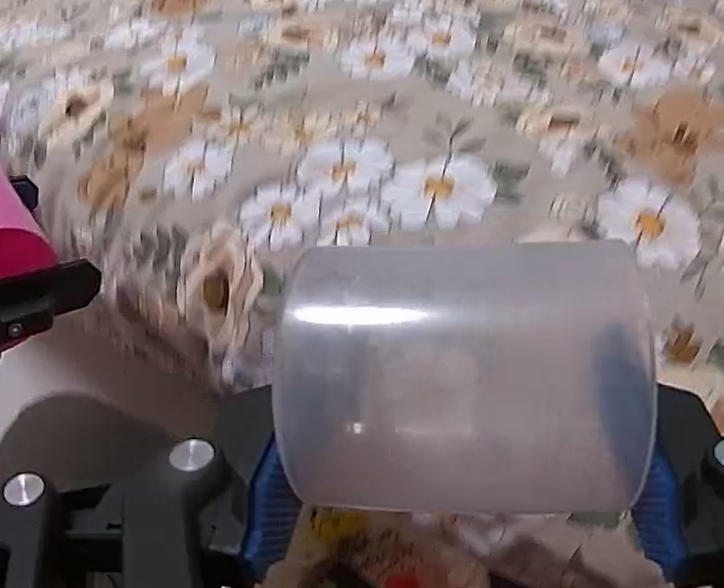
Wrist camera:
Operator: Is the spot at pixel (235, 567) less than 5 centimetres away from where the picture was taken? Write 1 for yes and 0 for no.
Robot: 0
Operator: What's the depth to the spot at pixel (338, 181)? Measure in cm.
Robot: 44.4 centimetres or so.
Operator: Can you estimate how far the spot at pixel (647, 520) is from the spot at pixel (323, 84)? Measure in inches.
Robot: They're about 20.0 inches apart.
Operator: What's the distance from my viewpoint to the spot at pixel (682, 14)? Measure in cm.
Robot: I'd estimate 59.3 centimetres.
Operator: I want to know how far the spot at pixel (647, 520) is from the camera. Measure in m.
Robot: 0.080 metres from the camera.
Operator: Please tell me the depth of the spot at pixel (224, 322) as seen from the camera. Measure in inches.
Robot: Looks like 17.0 inches.
